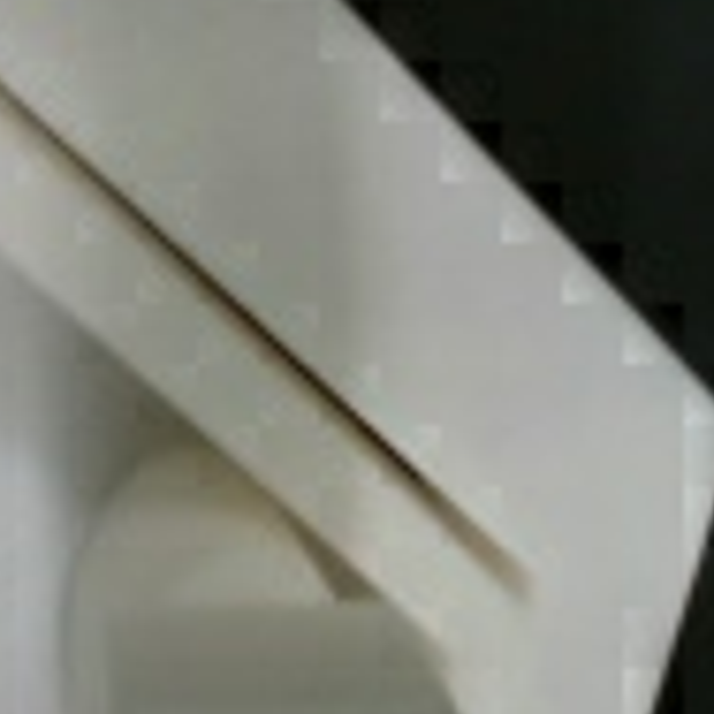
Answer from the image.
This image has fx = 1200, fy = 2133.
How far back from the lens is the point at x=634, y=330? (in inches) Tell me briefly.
Estimated at 5.6 inches.
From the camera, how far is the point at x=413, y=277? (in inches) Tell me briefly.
It's 5.1 inches away.
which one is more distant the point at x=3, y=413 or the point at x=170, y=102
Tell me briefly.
I'd go with the point at x=3, y=413.
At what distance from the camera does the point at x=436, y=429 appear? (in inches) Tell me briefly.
I'd say 5.3 inches.
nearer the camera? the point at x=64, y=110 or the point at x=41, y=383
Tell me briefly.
It looks like the point at x=64, y=110 is nearer.
